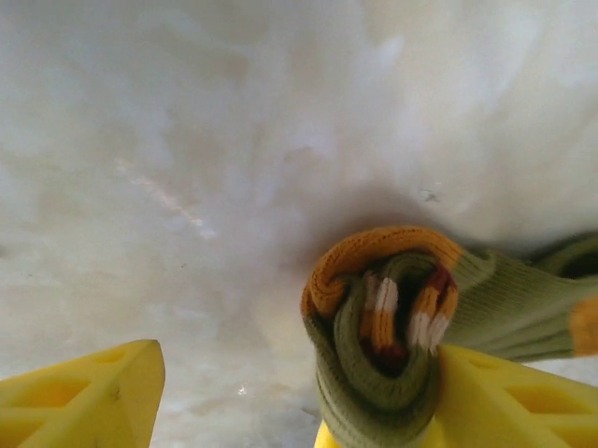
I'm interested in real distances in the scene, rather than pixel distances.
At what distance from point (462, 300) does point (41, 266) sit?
12.6 cm

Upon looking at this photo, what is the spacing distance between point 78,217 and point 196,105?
3.5cm

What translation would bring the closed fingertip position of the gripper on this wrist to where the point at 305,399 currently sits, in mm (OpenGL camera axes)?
(5, -44, -73)

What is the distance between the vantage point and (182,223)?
0.283 feet

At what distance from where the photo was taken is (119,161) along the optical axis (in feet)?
0.238

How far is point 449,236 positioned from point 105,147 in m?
0.103

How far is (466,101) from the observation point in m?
0.088

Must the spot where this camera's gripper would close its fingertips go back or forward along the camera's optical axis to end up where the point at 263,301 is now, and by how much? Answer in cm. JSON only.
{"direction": "forward", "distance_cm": 2.0}

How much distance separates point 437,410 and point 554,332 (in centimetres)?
10.3

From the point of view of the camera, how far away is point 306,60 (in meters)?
0.071

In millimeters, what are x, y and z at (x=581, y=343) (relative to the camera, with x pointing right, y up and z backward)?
(127, -51, -160)

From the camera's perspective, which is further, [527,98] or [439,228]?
[439,228]

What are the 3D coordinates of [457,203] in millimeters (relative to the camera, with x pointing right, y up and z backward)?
(50, 7, -111)

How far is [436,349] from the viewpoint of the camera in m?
0.090

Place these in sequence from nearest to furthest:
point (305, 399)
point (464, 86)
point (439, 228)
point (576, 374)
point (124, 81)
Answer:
point (124, 81) → point (464, 86) → point (439, 228) → point (305, 399) → point (576, 374)

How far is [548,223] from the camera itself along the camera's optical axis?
0.439 ft

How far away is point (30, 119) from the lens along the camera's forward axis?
2.49 inches

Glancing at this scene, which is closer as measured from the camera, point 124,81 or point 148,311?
point 124,81

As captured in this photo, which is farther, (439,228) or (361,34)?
(439,228)

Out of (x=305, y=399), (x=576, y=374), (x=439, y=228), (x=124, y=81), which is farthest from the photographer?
(x=576, y=374)

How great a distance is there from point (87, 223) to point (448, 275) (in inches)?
3.55

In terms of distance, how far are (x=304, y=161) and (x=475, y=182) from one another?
0.056 metres

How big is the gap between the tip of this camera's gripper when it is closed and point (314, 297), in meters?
0.017

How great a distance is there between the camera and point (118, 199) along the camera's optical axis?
78mm

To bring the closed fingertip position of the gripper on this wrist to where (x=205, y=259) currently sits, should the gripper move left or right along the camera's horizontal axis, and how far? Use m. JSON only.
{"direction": "left", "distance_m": 0.024}

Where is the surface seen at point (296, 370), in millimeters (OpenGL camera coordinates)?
(2, -58, -148)

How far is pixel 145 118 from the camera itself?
2.71 inches
